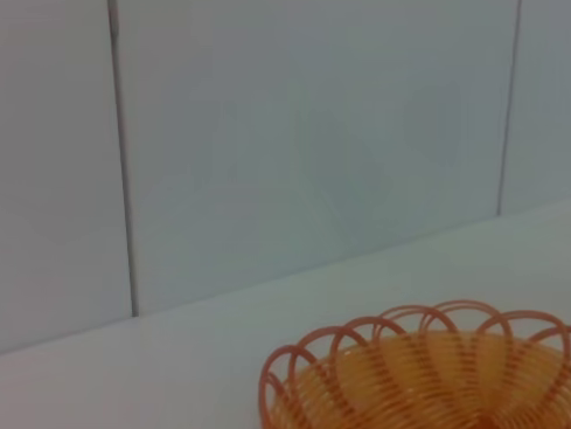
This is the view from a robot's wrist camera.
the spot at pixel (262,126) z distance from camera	49.6 cm
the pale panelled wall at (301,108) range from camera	51.3 cm
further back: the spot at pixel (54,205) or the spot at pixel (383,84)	the spot at pixel (383,84)
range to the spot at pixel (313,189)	54.2 cm
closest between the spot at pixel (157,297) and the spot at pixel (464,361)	the spot at pixel (464,361)
